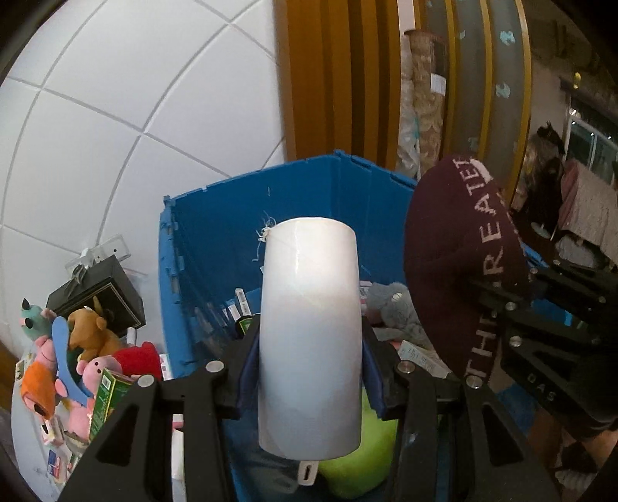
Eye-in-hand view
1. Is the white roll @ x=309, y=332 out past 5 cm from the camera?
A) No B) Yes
B) Yes
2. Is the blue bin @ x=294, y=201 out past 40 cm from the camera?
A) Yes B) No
A) Yes
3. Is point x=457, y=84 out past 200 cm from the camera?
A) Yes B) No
B) No
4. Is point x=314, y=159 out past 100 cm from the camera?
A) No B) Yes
A) No
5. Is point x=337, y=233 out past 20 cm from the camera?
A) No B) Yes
A) No
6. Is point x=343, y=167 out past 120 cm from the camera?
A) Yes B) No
B) No
